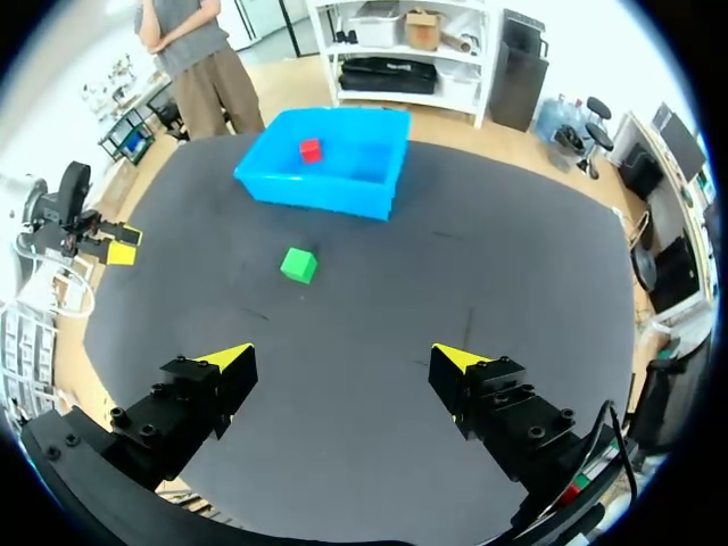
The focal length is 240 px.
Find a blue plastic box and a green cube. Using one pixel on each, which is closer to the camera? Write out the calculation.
Blue plastic box: at (362, 141), depth ≈ 37.4 cm
Green cube: at (299, 264), depth ≈ 27.7 cm
Depths: 27.7 < 37.4
Closer: green cube
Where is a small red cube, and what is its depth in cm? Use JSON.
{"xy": [312, 154], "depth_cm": 35.8}
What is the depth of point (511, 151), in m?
1.225
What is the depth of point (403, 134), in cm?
28.4
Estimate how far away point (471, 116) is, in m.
1.390
